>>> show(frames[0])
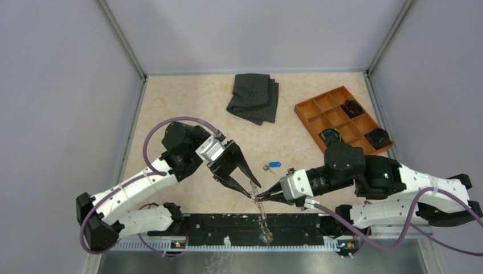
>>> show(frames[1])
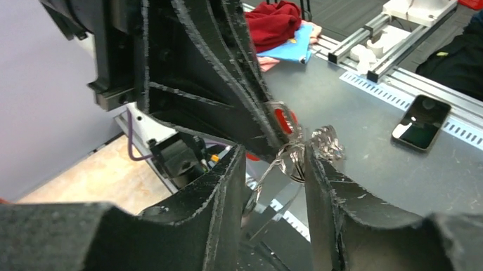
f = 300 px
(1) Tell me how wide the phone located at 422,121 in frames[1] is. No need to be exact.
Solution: about 7 cm
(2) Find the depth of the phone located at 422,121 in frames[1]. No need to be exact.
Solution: about 62 cm
